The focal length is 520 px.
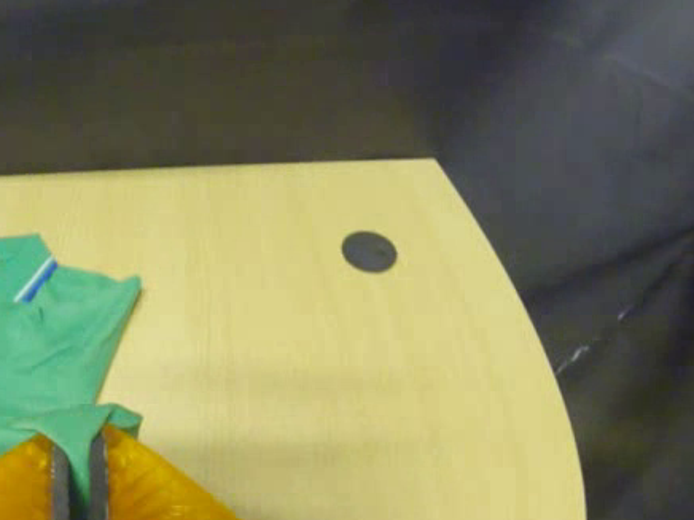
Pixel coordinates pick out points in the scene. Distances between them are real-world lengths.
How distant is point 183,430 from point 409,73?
1.337 feet

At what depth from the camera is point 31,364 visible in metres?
0.317

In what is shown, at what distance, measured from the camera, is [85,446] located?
0.381 feet

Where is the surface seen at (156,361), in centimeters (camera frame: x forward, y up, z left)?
(35.9, -8.9, 13.8)

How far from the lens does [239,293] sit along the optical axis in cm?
42.6

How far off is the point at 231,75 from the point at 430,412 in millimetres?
363

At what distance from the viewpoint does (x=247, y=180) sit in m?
0.536

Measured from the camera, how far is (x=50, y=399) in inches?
11.96

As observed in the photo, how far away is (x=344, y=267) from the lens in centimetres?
47.6

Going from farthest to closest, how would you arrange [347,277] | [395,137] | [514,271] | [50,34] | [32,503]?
[514,271] > [395,137] > [347,277] > [50,34] > [32,503]

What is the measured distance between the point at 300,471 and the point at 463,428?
13.7cm

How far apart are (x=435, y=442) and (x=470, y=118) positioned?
369 millimetres

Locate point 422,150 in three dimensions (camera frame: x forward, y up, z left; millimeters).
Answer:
(593, 138, -98)

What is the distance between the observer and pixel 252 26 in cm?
38.2

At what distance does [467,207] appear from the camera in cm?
58.3

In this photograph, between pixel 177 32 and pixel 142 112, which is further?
pixel 142 112

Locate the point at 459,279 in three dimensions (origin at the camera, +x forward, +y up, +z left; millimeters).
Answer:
(498, -22, -115)

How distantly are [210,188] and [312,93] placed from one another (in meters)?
0.157

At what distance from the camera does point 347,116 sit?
1.684 feet

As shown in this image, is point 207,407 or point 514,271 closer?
point 207,407

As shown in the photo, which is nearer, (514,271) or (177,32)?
(177,32)

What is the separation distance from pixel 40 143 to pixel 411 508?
501 millimetres

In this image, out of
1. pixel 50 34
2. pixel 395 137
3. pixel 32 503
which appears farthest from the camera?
pixel 395 137
